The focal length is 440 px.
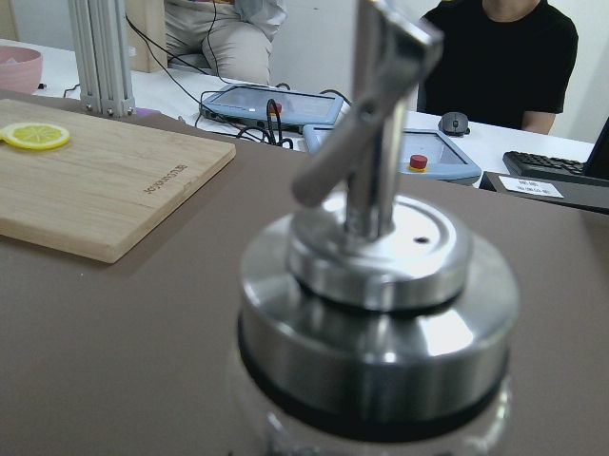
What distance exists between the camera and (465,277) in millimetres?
168

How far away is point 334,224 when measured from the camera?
0.172 meters

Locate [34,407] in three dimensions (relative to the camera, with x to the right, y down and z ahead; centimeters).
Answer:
(-14.1, 9.4, 22.9)

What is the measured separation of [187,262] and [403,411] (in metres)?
0.240

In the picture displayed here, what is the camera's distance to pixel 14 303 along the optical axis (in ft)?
0.954

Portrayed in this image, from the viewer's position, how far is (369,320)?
0.494ft

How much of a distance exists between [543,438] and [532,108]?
1275mm

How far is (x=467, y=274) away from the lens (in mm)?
172

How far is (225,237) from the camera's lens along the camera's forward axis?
38.3 cm

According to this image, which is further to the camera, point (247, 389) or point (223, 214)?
point (223, 214)

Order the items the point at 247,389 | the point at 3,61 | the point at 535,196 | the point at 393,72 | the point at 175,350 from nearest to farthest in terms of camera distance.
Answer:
the point at 393,72
the point at 247,389
the point at 175,350
the point at 535,196
the point at 3,61

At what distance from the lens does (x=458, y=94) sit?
1.337 metres

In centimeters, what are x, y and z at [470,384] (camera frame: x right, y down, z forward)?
(5.7, 5.5, 15.2)

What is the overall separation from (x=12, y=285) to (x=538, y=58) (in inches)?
54.65

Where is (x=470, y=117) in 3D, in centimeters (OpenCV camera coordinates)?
(50.8, -33.7, 135.5)

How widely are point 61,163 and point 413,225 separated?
392 mm

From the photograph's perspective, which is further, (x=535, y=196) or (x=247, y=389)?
(x=535, y=196)

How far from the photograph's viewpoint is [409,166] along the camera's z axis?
744mm

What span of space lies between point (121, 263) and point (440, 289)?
0.265m

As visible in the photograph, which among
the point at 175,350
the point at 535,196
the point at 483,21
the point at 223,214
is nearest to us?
the point at 175,350

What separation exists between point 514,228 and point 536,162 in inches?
18.39

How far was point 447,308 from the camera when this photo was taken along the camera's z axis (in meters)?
0.159
